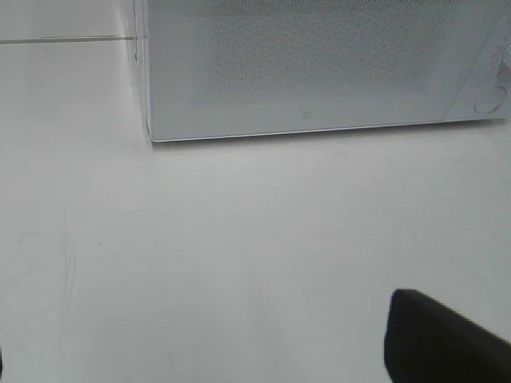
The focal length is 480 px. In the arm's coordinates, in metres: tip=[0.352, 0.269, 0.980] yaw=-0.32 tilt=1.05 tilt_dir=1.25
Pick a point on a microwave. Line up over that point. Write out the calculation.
Microwave: at (231, 68)
Going straight down, the gripper lands: below the image
Offset right in the image ≈ 0.036 m
Offset up in the image ≈ 0.347 m
Image right, in the arm's axes = (cos(yaw), sin(yaw)) = (cos(-0.32), sin(-0.32)) = (0.949, -0.315)
Image up, in the arm's axes = (-sin(yaw), cos(yaw)) = (0.315, 0.949)
Move = offset right × image right + offset up × image up = 0.036 × (0.949, -0.315) + 0.347 × (0.315, 0.949) = (0.143, 0.318) m
Goal = tip + move = (0.352, 0.269) + (0.143, 0.318) = (0.495, 0.587) m
Length of the move = √(0.143² + 0.318²) = 0.349 m
Lined up already (within 0.02 m)? 0.349 ≥ 0.02, so no
